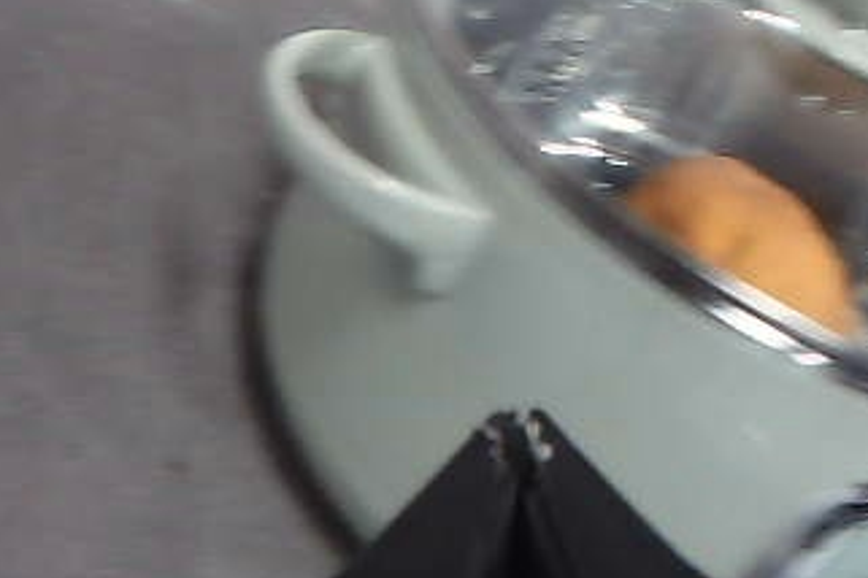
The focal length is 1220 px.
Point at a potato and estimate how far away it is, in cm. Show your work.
Pixel: (742, 239)
Edges: (658, 173), (853, 294)
Size in pixels = sqrt((853 - 658)**2 + (294 - 173)**2) = 229 px
Actual size ~ 6.9 cm
Depth = focal length * actual size / size in pixels = 1220 * 6.9 / 229 = 36.8 cm
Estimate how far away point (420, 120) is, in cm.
28.1
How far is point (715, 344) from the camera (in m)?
0.247
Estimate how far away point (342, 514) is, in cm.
31.9
